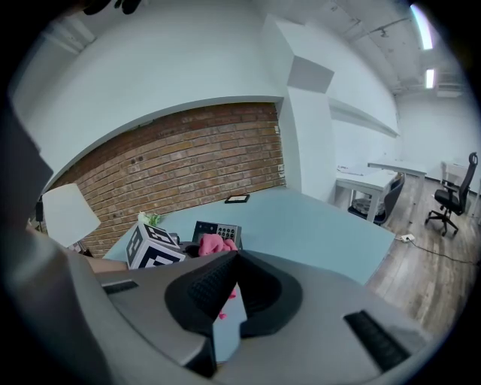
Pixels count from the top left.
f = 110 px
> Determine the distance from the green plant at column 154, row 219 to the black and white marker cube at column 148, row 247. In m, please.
0.620 m
